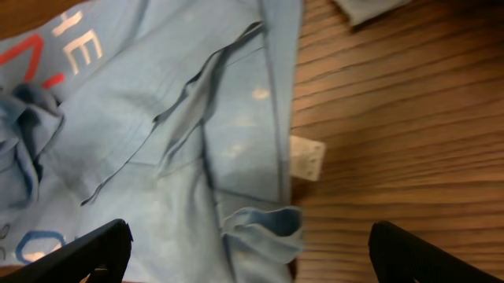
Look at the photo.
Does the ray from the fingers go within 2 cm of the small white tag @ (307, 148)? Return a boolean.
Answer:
False
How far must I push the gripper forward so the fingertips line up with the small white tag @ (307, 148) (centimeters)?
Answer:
8.0
